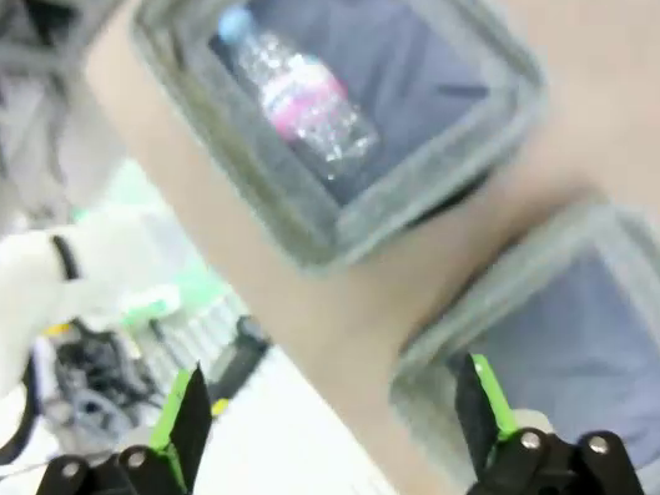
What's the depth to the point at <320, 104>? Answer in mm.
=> 328 mm
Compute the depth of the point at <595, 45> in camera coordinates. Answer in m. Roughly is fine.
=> 0.29 m
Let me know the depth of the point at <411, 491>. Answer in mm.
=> 397 mm
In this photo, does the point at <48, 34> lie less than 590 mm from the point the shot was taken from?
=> no
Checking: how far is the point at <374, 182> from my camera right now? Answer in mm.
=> 364 mm
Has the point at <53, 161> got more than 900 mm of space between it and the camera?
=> yes
